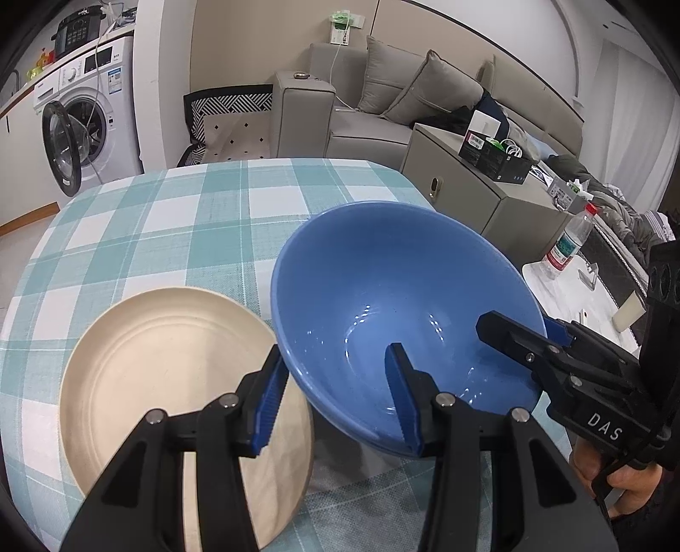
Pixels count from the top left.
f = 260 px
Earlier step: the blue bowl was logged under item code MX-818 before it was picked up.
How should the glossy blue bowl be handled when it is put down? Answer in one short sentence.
Keep a steady grip on its rim and lower it gently so it doesn't slip or knock anything.
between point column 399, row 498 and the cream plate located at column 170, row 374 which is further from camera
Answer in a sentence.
The farther one is the cream plate located at column 170, row 374.
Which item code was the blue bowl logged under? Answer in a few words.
Item code MX-818
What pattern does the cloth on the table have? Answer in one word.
Checked
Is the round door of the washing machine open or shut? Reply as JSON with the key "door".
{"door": "open"}
